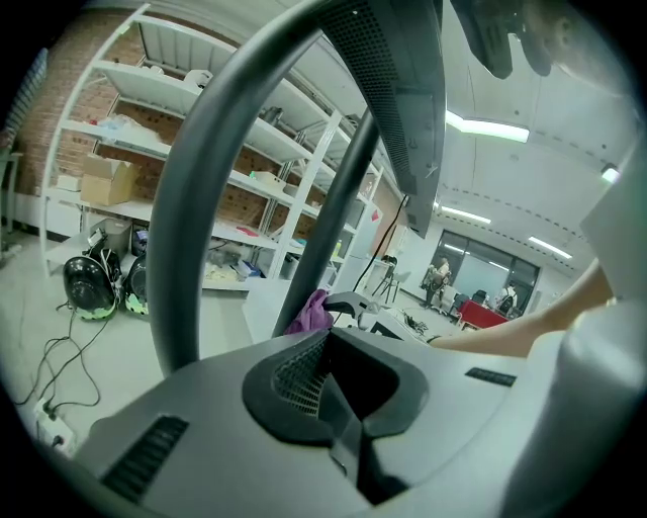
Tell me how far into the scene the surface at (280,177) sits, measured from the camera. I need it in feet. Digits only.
5.4
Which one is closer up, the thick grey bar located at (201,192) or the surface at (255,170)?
thick grey bar located at (201,192)
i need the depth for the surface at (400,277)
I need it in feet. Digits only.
9.6
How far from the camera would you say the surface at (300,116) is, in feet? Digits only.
4.0
